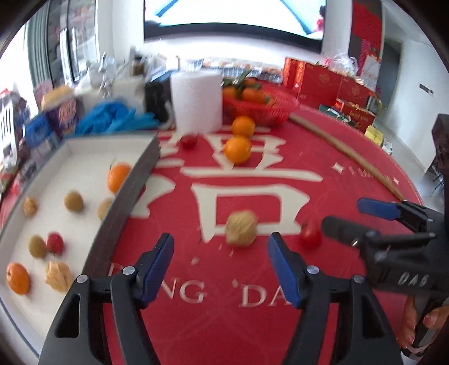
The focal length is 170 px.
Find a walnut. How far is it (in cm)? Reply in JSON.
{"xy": [241, 229], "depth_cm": 13.4}
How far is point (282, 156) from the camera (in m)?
0.238
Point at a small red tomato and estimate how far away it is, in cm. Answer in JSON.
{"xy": [310, 234], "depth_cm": 13.9}
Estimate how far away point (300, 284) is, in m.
0.064
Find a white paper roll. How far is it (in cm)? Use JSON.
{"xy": [196, 101], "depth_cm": 22.8}
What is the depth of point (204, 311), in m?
0.106
